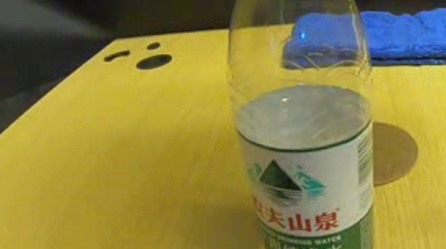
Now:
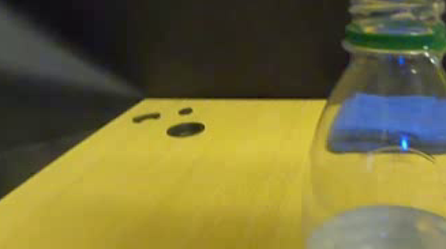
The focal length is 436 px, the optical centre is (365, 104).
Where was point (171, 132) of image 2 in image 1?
[140, 66]
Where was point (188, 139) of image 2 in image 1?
[157, 70]
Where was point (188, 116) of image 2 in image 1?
[156, 50]
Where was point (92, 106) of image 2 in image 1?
[65, 52]
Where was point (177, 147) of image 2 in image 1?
[147, 78]
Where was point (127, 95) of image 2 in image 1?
[98, 38]
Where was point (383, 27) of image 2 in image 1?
out of view
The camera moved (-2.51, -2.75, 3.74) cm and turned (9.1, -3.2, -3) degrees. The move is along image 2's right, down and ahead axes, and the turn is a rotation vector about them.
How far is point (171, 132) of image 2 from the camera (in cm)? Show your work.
Match in image 1: (140, 66)
Lens distortion: too large to triangulate
Depth by eye ≈ 54.2 cm
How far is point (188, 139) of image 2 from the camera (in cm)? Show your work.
Match in image 1: (157, 70)
Lens distortion: too large to triangulate
Depth by eye ≈ 52.2 cm
